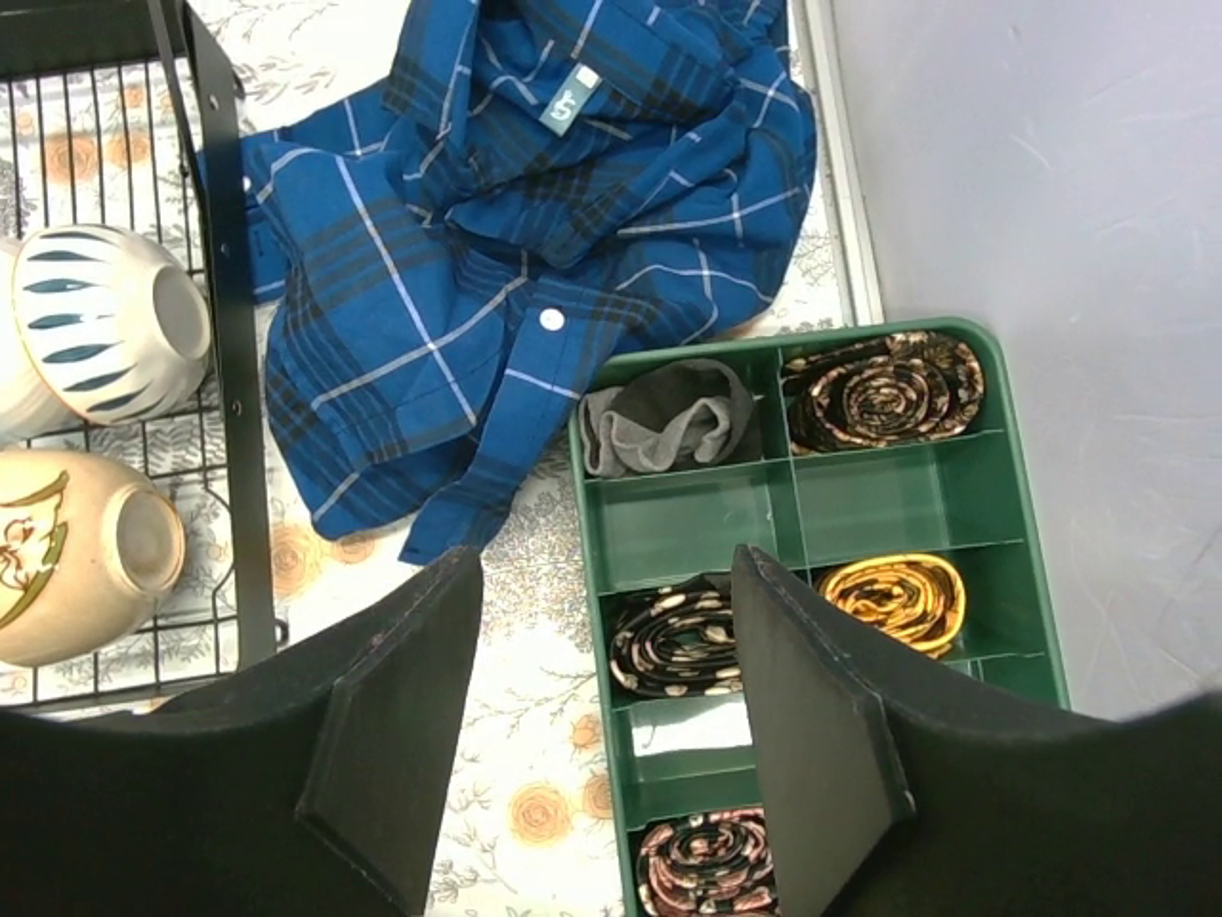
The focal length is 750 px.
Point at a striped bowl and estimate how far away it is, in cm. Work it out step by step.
Position in the image: (111, 316)
Edge pixels: (97, 226), (129, 420)
Size in pixels = √((129 − 97)² + (420 − 226)²) = 197 px
Actual size ≈ 10.3 cm
Distance = focal length × actual size / size in pixels = 750 × 10.3 / 197 = 39.2 cm
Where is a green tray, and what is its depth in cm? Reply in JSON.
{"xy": [951, 497], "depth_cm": 46.1}
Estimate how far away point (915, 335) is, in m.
0.400
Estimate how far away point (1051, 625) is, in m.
0.382
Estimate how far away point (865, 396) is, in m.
0.439
